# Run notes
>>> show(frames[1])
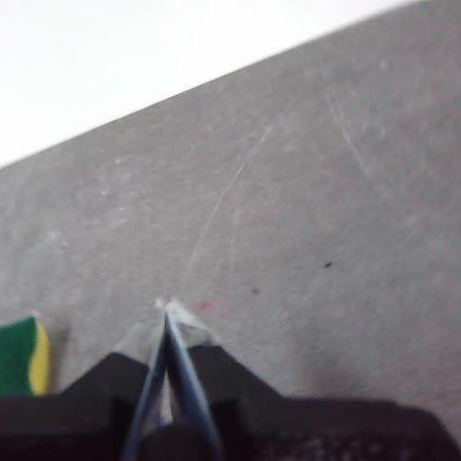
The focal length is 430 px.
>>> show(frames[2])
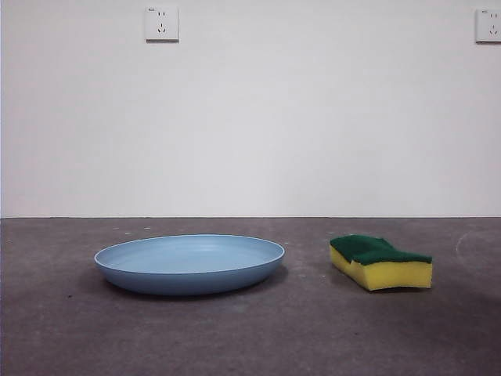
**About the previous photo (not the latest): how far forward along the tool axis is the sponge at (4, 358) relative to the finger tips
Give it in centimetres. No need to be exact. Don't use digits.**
Thirteen centimetres

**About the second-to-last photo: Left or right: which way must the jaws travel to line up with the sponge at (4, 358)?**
Left

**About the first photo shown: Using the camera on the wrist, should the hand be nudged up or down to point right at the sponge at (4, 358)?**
Down

